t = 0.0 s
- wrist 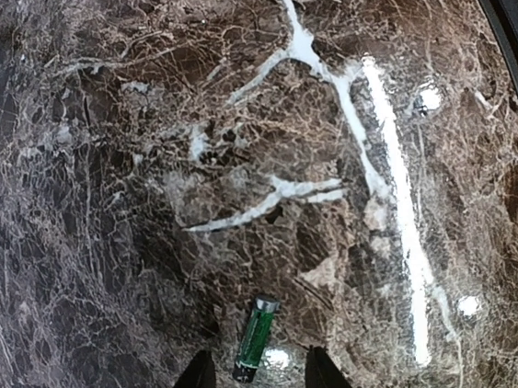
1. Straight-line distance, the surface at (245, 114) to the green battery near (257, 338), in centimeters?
9.7 cm
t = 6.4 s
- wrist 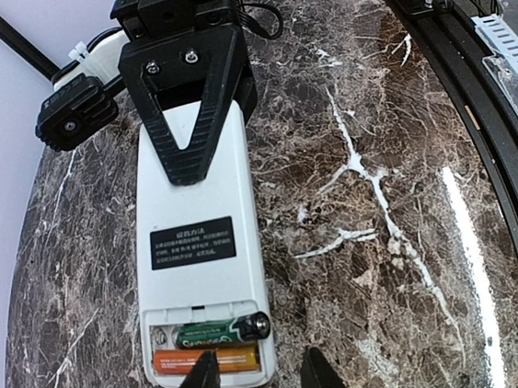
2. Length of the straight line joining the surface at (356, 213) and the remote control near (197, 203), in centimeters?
16.5 cm
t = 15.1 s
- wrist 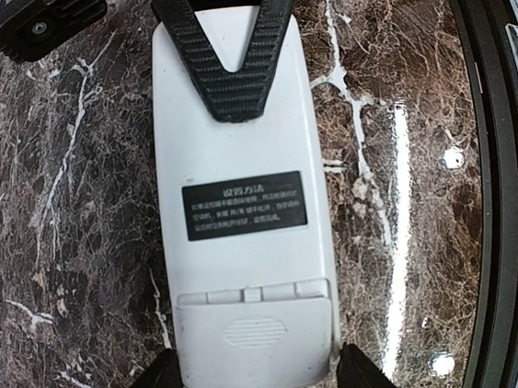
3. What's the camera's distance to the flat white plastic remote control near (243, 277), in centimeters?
9.3 cm
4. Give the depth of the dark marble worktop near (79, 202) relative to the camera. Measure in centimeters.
23.1 cm
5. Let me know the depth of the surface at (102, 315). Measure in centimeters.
21.7 cm
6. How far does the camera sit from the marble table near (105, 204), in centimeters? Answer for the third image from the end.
14.4 cm
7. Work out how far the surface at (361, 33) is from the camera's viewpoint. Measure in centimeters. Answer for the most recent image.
22.0 cm
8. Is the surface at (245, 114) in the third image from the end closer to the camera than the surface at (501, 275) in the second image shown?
yes
